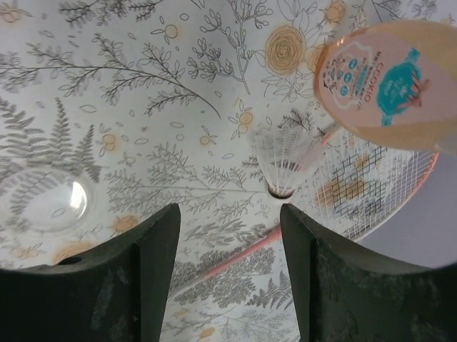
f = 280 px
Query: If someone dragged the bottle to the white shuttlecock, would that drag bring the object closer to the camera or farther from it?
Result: farther
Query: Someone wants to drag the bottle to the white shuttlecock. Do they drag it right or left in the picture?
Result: left
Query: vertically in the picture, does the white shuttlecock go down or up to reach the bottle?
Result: up
